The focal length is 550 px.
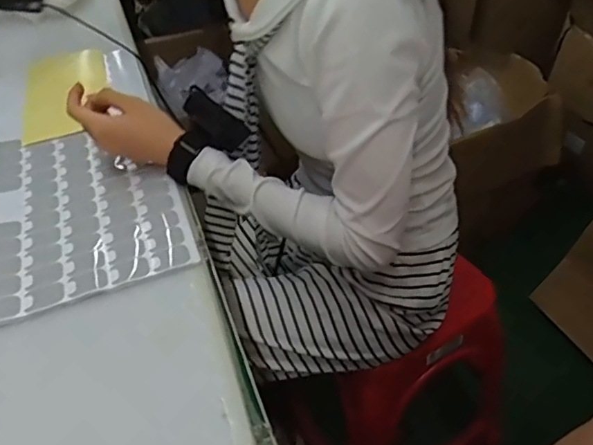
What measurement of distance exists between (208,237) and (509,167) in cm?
102.1

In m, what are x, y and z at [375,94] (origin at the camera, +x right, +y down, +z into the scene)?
(0.065, -0.105, 0.456)

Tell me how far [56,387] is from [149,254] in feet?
0.442

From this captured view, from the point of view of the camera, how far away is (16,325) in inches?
18.14

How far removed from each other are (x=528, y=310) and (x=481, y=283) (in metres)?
0.385

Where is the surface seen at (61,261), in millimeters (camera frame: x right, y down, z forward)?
(-215, 36, 513)

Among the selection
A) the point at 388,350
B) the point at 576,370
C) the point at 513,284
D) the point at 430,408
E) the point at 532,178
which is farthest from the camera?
the point at 513,284

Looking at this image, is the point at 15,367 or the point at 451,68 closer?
the point at 15,367

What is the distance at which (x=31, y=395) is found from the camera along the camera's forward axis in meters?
0.426

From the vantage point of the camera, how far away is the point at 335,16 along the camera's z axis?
1.389ft

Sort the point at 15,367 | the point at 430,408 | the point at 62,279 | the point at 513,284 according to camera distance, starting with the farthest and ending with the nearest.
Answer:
the point at 513,284 > the point at 430,408 > the point at 62,279 > the point at 15,367

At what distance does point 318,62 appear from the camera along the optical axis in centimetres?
46.7

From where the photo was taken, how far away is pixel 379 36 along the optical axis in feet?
1.442

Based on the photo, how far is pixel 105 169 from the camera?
2.023 ft

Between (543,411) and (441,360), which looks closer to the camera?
(441,360)

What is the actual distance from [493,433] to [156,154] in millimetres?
871

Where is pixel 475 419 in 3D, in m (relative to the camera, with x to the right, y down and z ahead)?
(0.352, 0.388, 1.065)

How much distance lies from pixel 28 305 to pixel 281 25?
12.85 inches

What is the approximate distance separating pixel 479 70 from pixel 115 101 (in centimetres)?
120.3

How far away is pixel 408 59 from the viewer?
0.459 metres

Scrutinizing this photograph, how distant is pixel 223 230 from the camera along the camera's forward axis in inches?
27.62

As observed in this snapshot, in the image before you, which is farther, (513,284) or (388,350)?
(513,284)

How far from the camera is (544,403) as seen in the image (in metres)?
1.098
